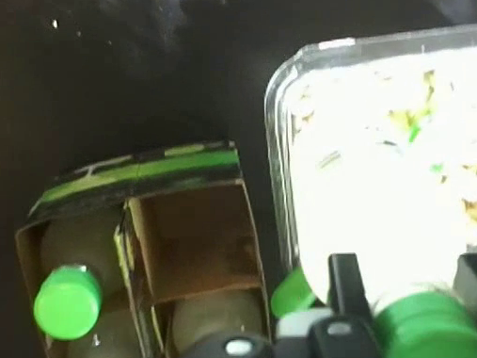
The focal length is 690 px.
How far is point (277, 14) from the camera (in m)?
0.42
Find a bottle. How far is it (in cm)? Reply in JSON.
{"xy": [220, 311], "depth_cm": 37.2}
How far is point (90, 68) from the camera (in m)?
0.42
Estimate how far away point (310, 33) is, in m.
0.42
